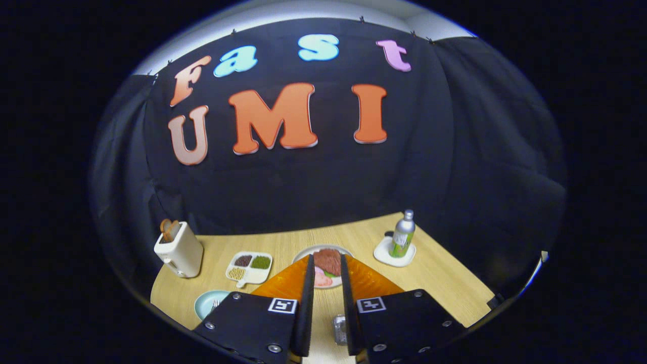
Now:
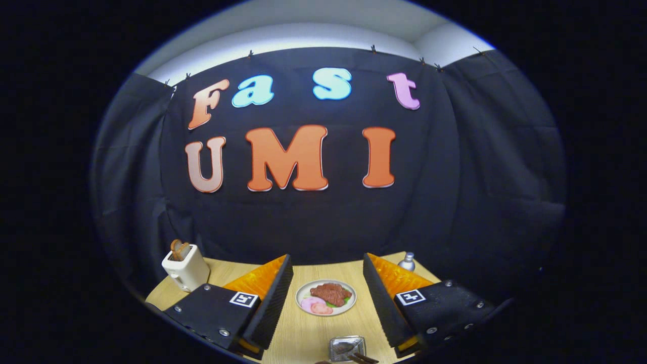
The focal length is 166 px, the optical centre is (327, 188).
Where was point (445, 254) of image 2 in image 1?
[440, 218]
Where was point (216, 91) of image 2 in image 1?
[198, 67]
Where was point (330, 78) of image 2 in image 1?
[316, 42]
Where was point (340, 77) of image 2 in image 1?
[327, 41]
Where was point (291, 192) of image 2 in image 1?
[279, 151]
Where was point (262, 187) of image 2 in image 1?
[248, 149]
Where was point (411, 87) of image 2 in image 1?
[402, 52]
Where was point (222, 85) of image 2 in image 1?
[204, 61]
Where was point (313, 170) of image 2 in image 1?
[301, 125]
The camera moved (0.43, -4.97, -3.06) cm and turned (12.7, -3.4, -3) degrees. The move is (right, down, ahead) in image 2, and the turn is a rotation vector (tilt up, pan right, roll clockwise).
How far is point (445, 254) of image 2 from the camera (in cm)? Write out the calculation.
Match in image 1: (440, 218)
Lens distortion: too large to triangulate
Depth by eye ≈ 79.8 cm
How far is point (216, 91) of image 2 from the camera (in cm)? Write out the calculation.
Match in image 1: (198, 67)
Lens distortion: too large to triangulate
Depth by eye ≈ 58.9 cm
